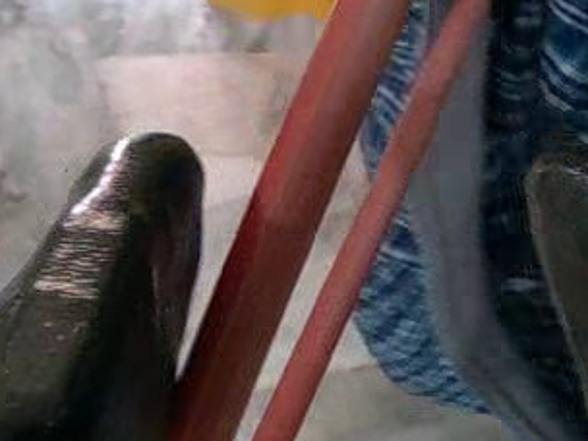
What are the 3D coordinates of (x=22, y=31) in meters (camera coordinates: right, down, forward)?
(-0.485, -0.337, 1.401)

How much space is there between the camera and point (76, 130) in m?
1.211

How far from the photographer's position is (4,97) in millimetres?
1303

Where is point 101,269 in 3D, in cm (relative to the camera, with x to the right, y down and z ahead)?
(-1.7, 0.4, 7.1)

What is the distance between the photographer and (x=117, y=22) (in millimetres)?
1341

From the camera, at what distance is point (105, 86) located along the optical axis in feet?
4.099

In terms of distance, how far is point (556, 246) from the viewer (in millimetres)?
93

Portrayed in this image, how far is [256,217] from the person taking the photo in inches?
4.08

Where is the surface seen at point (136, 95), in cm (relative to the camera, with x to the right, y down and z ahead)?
(-24.3, -19.3, 121.7)

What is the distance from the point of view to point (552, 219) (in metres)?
0.094

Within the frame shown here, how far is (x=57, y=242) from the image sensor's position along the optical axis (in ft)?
0.246

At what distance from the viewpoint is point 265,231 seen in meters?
0.099

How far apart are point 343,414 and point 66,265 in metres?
0.832
